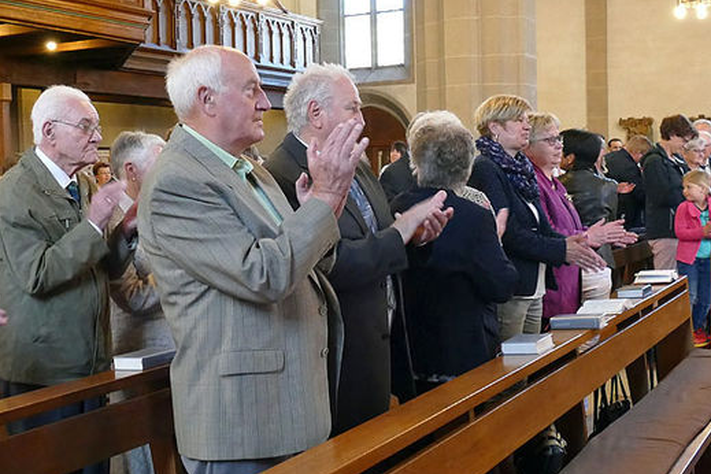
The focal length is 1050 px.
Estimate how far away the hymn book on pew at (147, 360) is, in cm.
302.3
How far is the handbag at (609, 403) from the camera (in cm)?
419.1
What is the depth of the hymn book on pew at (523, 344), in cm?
304.9
